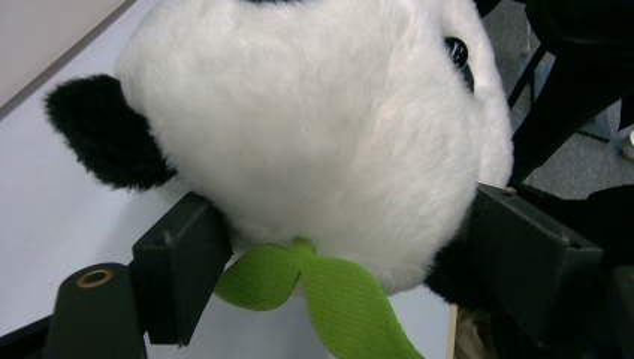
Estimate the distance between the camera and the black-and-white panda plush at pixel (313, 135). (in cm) about 7.1 centimeters
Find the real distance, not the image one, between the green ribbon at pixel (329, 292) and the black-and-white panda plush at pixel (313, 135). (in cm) about 3.8 centimeters
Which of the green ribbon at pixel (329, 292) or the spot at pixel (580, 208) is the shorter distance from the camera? the green ribbon at pixel (329, 292)
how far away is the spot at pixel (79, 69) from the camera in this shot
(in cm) about 23.8 centimeters
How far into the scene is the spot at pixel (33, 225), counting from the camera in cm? about 18.7 centimeters
